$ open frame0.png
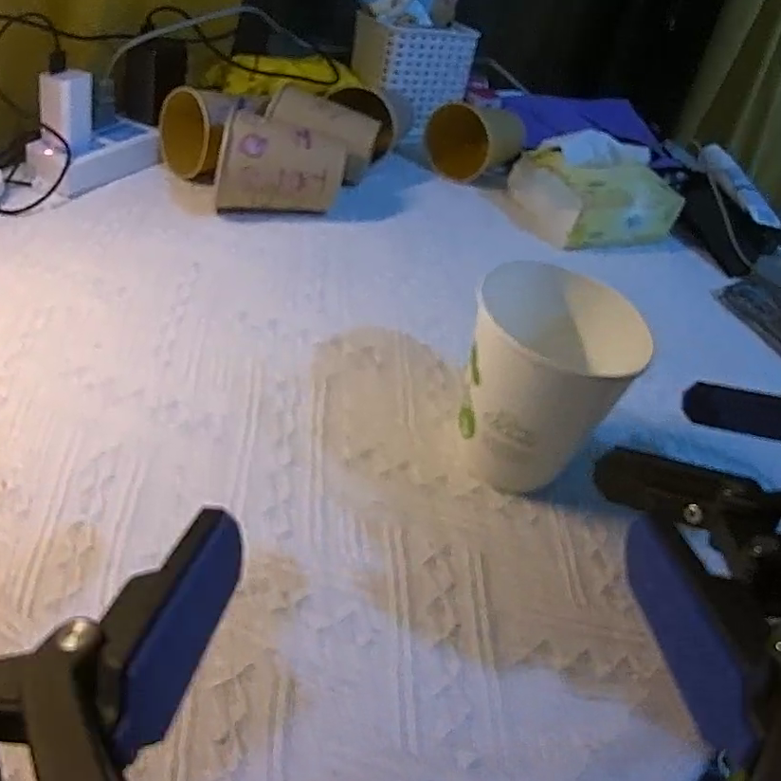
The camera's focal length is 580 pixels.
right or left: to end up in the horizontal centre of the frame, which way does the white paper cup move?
Left.
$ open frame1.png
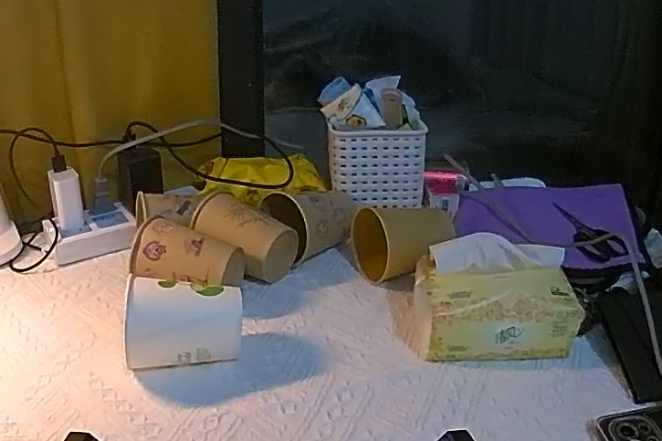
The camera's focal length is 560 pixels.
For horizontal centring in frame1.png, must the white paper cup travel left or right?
Right.
